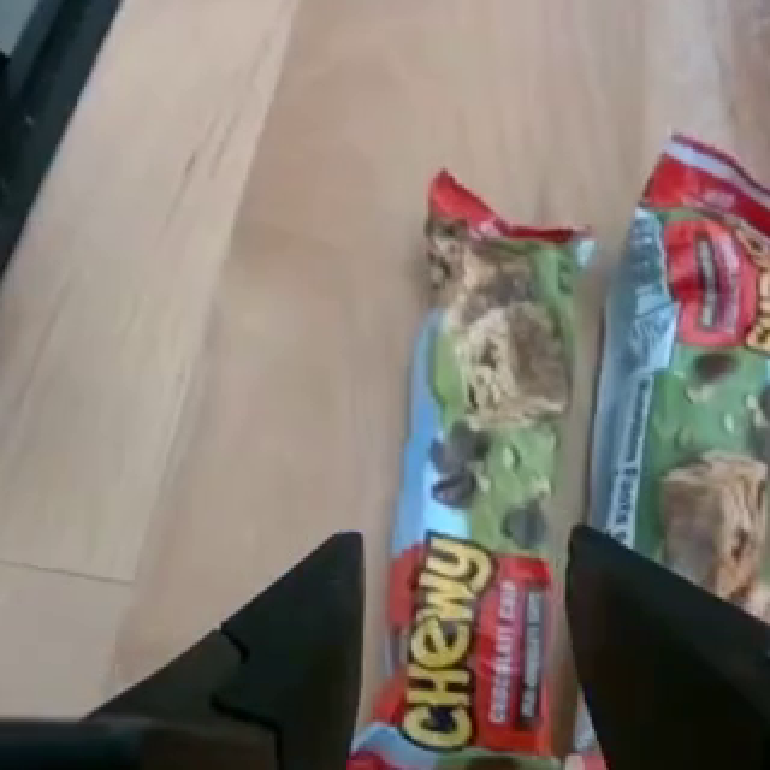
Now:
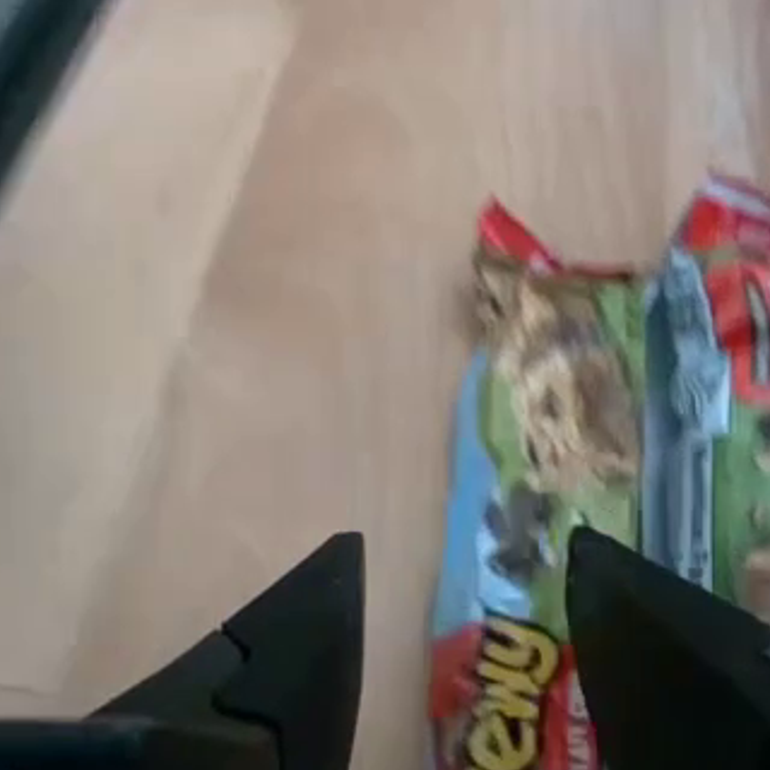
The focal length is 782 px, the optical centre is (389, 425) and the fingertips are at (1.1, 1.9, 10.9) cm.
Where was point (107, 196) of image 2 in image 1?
[141, 162]
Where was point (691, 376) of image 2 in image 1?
[647, 319]
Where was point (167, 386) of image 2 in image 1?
[203, 331]
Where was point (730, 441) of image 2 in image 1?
[668, 377]
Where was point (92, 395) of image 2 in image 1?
[142, 338]
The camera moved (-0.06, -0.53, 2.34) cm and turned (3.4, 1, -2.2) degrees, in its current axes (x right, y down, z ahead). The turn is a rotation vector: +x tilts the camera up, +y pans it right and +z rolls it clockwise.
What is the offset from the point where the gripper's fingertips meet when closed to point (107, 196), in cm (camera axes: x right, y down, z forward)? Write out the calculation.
Same point in image 1: (141, 162)
Lens distortion: small
Corrected for the turn = (141, 162) rotated by (-3.4, -1, 2.2) degrees = (140, 202)
Parallax in x = 140 − 107 = 33 px
Pixels from centre = 140 − 389 = -249 px
Depth = (focal length × move right − pixels from centre × move ahead) / parallax = (782 × (-0.06) − (-249) × 2.34) / 33 = (-46.92 − (-582.66)) / 33 = 535.74 / 33 = 16.2 cm
Right of the camera = (x − centre x) × depth / focal length = (107 − 389) × 16.2 / 782 = -5.8 cm
Down from the camera = (y − centre y) × depth / focal length = (196 − 425) × 16.2 / 782 = -4.7 cm
From the fingertips = (right, down, depth) − fingertips = (-5.8, -4.7, 16.2) − (1.1, 1.9, 10.9) = (-6.9, -6.6, 5.3) cm
Between the fingers? no
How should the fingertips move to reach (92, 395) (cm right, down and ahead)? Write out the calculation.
Same point in image 1: (142, 338)
Lens distortion: small
Corrected for the turn = (142, 338) rotated by (-3.4, -1, 2.2) degrees = (131, 375)
Parallax in x = 131 − 92 = 39 px
Pixels from centre = 131 − 389 = -258 px
Depth = (focal length × move right − pixels from centre × move ahead) / parallax = (782 × (-0.06) − (-258) × 2.34) / 39 = (-46.92 − (-603.72)) / 39 = 556.8 / 39 = 14.3 cm
Right of the camera = (x − centre x) × depth / focal length = (92 − 389) × 14.3 / 782 = -5.4 cm
Down from the camera = (y − centre y) × depth / focal length = (395 − 425) × 14.3 / 782 = -0.5 cm
From the fingertips = (right, down, depth) − fingertips = (-5.4, -0.5, 14.3) − (1.1, 1.9, 10.9) = (-6.5, -2.4, 3.4) cm
Between the fingers? no
